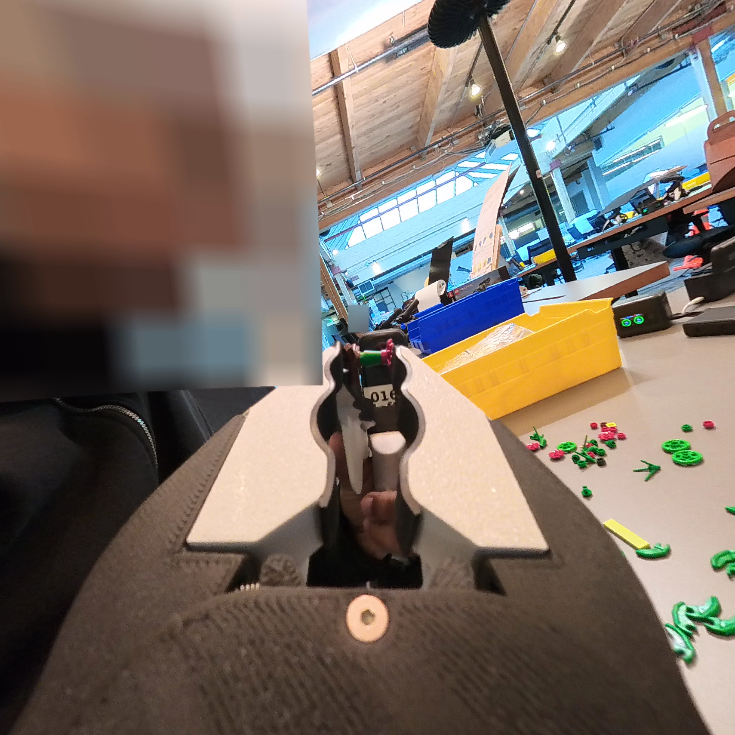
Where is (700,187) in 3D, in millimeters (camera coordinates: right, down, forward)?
(2427, -1301, 2559)

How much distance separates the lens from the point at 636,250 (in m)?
3.00

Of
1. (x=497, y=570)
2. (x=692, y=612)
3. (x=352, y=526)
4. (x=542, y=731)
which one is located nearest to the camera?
(x=542, y=731)

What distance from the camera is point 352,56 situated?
11.585 ft

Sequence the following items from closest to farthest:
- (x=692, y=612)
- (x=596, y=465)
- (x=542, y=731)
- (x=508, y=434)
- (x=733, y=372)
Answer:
1. (x=542, y=731)
2. (x=508, y=434)
3. (x=692, y=612)
4. (x=596, y=465)
5. (x=733, y=372)

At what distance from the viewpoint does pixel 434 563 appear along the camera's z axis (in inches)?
2.85

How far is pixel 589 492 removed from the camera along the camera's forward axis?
0.29 meters

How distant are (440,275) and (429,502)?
270.0 cm

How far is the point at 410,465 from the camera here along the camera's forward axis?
3.10 inches

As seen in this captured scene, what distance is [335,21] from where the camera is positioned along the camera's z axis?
2112 millimetres

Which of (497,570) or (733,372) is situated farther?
(733,372)

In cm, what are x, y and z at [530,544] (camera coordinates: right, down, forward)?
(3.0, 3.3, 6.2)

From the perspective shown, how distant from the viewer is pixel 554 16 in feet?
14.22

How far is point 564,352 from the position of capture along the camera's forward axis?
1.636ft

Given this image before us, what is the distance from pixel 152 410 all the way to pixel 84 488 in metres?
0.11

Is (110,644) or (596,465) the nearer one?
(110,644)

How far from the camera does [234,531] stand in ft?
0.21

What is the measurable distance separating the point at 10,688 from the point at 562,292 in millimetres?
1179

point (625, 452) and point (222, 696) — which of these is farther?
point (625, 452)

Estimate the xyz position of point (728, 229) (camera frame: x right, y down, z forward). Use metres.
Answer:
(2.386, -0.898, 2.306)

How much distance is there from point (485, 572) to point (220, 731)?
4.5cm

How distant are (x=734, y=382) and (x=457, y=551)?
46.6 centimetres

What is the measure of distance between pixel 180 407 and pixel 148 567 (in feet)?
0.95
